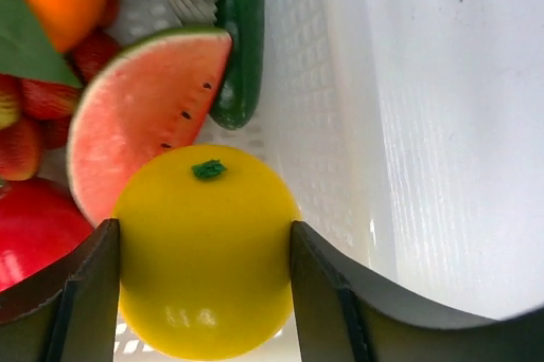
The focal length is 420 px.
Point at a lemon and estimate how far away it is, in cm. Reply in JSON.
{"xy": [205, 214], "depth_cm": 13.3}
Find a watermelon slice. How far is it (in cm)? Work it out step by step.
Position in the image: (143, 108)
Edge pixels: (69, 175), (228, 34)
Apparent size = sqrt((228 - 69)^2 + (175 - 34)^2) = 213 px
Real size ≈ 11.1 cm
Distance from the camera = focal length * real size / apparent size = 420 * 11.1 / 213 = 21.9 cm
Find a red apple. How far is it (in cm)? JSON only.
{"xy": [23, 225], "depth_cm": 22.0}
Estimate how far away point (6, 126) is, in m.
0.195
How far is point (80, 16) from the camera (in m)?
0.185
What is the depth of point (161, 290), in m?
0.129
